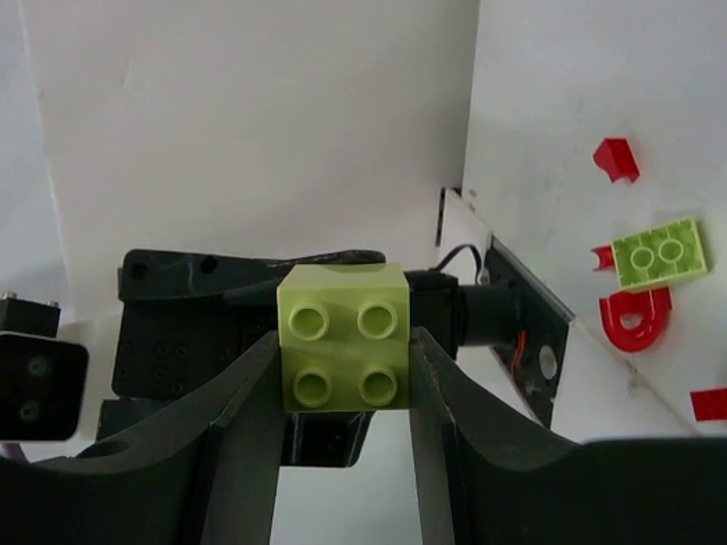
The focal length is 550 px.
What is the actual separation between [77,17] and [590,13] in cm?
58.3

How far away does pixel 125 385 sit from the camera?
225mm

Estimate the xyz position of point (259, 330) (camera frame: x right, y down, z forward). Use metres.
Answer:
(-0.043, 0.024, 0.229)

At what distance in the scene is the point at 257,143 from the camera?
0.748 meters

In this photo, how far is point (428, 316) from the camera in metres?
0.493

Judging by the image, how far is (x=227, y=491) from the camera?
0.082 metres

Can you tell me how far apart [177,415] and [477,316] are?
450mm

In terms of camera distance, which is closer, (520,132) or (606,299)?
(606,299)

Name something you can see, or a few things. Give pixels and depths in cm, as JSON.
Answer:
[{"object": "light-green square brick", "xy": [342, 335], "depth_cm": 13.2}]

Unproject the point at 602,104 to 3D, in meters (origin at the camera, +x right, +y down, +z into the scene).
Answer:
(0.173, -0.121, 0.392)

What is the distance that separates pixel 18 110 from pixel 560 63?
0.695 meters

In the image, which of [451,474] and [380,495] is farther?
[380,495]

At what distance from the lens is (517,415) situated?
86 millimetres

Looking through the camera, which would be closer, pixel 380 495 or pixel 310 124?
pixel 310 124

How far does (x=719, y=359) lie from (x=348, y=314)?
0.824 feet

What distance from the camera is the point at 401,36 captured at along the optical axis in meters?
0.722

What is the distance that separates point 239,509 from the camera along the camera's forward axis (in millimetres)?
89

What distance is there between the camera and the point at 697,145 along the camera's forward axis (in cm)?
30.0
